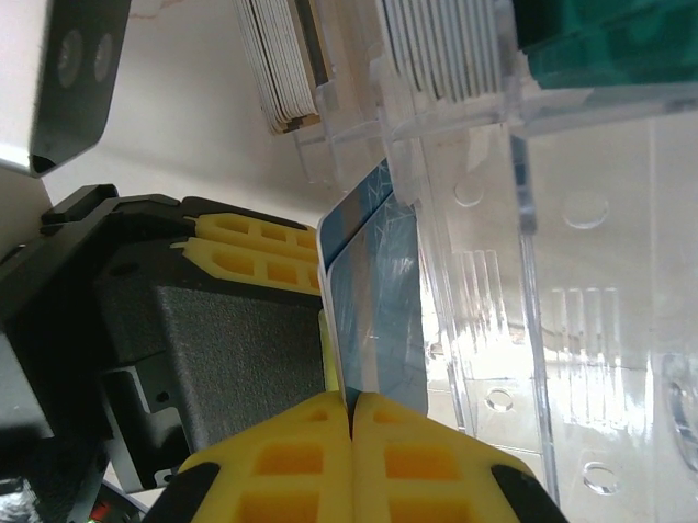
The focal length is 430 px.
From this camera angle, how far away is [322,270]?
0.259 ft

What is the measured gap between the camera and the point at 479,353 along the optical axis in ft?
0.563

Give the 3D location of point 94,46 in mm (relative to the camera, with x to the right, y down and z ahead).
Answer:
(-48, -41, 81)

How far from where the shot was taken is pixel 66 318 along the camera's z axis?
0.079 metres

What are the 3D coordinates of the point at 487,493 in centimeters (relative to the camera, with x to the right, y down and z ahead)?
(1.8, 3.1, 5.6)

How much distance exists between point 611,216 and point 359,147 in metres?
0.086

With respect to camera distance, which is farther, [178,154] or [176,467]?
[178,154]

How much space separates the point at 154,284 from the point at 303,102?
104mm

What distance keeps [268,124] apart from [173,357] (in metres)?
0.112

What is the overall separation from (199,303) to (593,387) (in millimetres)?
143

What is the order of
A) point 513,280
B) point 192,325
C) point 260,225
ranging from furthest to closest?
1. point 513,280
2. point 260,225
3. point 192,325

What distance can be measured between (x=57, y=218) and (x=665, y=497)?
225mm

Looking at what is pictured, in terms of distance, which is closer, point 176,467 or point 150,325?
point 150,325

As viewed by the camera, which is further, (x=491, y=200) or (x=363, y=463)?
(x=491, y=200)

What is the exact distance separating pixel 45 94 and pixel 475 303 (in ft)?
0.466

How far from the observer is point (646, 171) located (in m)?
0.122

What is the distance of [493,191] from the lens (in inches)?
5.63

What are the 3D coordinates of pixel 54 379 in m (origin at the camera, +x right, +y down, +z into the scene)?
(-0.051, 0.021, 0.074)

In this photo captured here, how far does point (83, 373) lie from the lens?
0.085m

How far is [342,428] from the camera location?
0.243ft

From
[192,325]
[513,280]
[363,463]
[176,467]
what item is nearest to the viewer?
[363,463]

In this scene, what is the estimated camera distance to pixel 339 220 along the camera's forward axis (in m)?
0.086

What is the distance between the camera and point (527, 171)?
0.136 m
